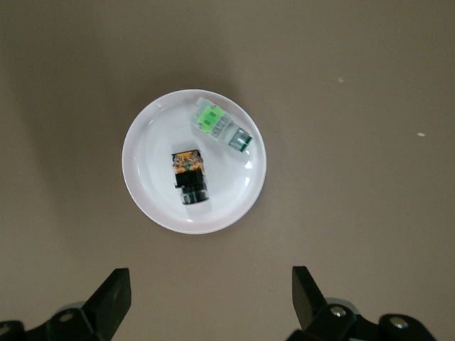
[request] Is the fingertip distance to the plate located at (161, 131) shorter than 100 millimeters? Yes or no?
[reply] no
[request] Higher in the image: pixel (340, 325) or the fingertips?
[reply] the fingertips
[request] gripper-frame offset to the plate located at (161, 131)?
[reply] 76 millimeters to the left, 88 millimeters up, 209 millimeters forward
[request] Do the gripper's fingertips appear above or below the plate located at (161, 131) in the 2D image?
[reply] below
